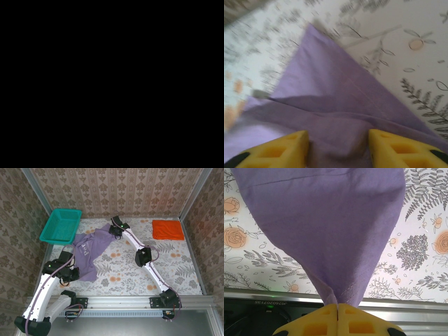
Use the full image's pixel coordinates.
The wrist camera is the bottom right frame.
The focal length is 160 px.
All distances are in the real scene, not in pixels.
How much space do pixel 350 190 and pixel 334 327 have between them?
176 mm

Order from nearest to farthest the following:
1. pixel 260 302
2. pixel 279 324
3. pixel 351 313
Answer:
pixel 351 313 < pixel 279 324 < pixel 260 302

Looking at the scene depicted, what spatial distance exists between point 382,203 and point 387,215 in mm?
17

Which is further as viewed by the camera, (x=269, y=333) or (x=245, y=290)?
(x=245, y=290)

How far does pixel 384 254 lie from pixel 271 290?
0.588ft

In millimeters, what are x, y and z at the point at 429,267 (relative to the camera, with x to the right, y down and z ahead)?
(162, 27, 276)

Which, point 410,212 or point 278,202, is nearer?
point 278,202

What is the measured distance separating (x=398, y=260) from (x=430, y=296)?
0.358 feet

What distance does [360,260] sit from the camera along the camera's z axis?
0.192 meters

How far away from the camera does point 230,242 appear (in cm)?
20.1

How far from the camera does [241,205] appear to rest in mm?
191

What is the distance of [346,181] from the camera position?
200 mm

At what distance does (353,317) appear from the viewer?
72mm

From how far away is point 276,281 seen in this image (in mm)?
228

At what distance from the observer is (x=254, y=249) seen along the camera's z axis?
0.209 m

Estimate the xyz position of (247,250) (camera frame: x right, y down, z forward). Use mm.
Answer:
(-116, -2, 208)

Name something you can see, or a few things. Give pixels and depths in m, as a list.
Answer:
- cloth (325, 216): 0.204 m

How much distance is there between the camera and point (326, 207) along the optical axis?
0.203 m
